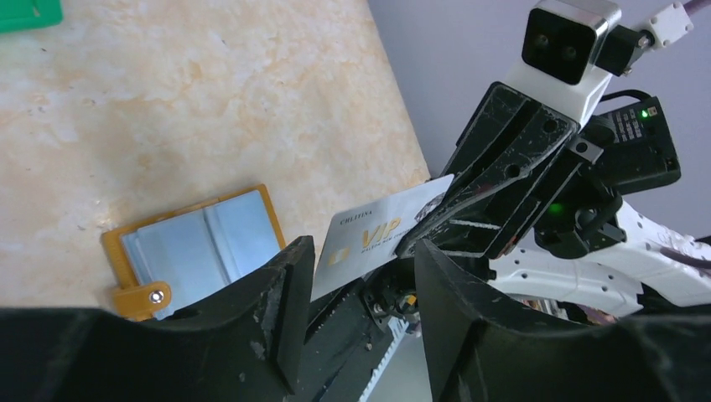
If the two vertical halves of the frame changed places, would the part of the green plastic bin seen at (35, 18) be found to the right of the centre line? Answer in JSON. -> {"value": "yes"}
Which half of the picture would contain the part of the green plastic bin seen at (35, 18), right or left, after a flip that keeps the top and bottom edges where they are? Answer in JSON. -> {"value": "right"}
